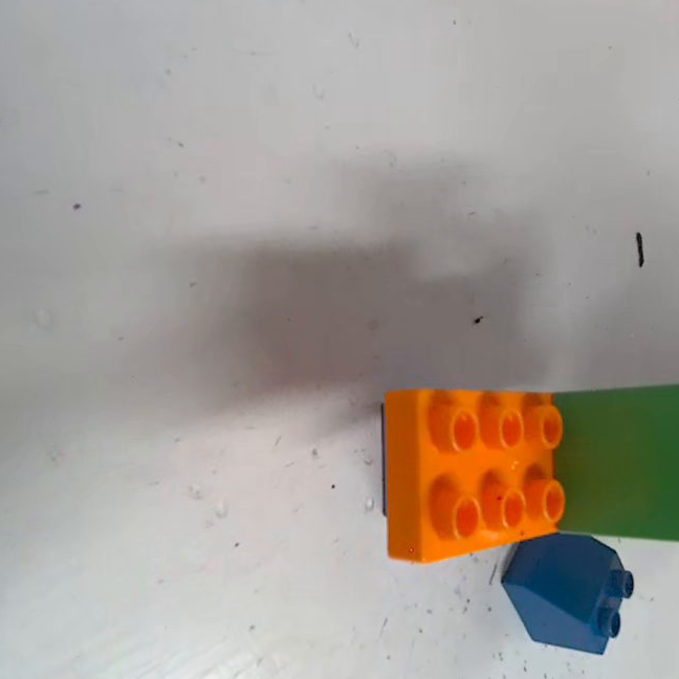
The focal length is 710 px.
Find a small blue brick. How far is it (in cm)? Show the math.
Location: (566, 579)
Edges: (503, 577), (620, 601)
Size in pixels = sqrt((620 - 503)^2 + (601 - 577)^2) = 119 px
True size ≈ 4.0 cm
Depth = focal length * true size / size in pixels = 710 * 4.0 / 119 = 23.9 cm
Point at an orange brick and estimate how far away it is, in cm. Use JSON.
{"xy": [475, 493], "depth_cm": 14.5}
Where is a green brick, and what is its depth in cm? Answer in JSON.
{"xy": [664, 448], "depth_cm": 15.6}
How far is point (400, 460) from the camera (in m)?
0.138
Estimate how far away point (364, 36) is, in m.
0.211
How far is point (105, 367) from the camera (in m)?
0.146
